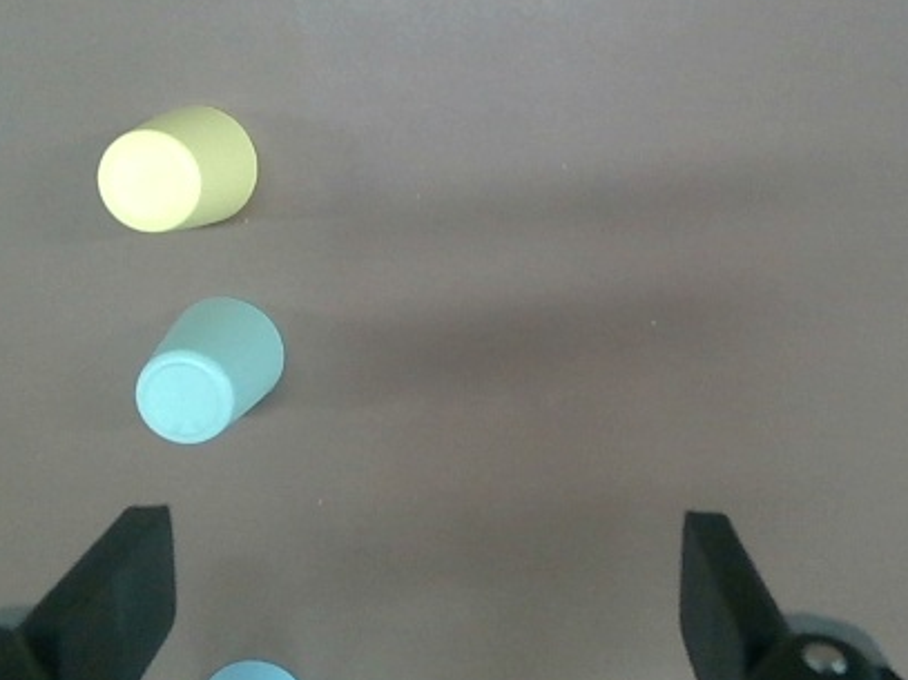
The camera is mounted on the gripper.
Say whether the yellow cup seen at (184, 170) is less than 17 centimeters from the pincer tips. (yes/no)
No.

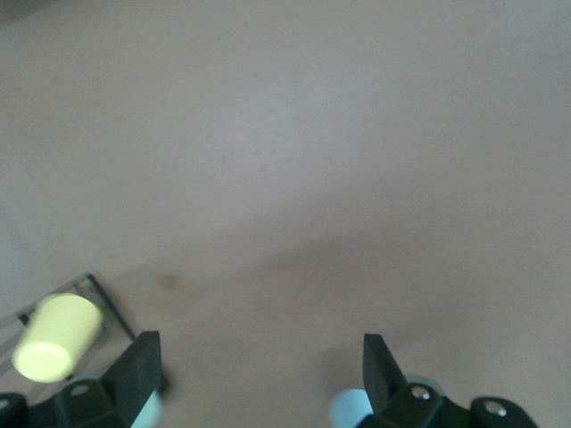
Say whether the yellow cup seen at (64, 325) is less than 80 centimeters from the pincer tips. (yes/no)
Yes.

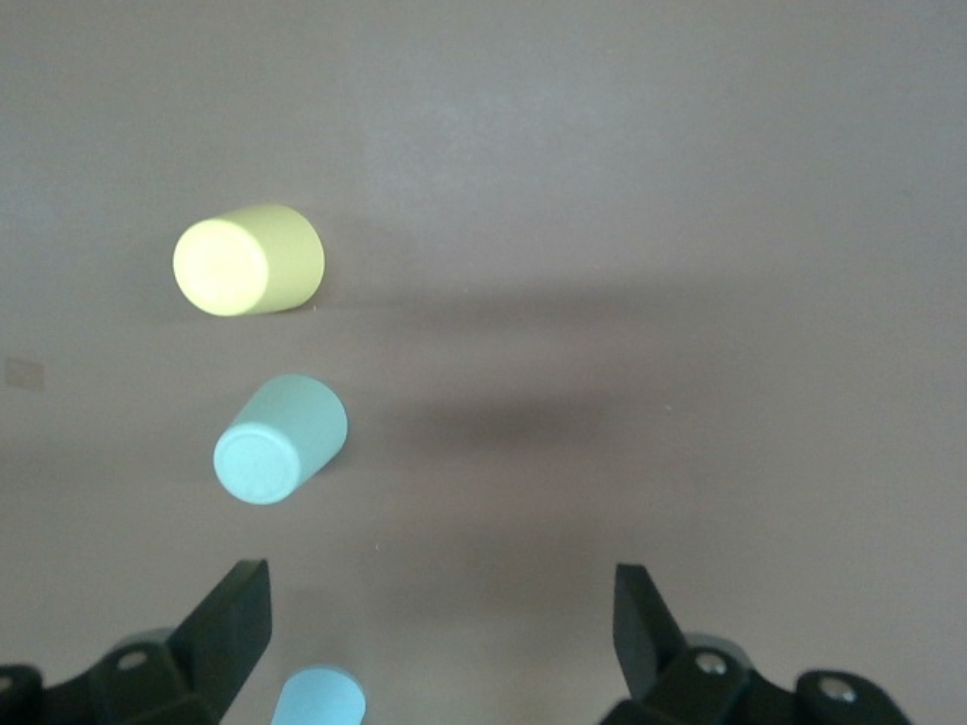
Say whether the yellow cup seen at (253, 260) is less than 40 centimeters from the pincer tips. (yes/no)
Yes.

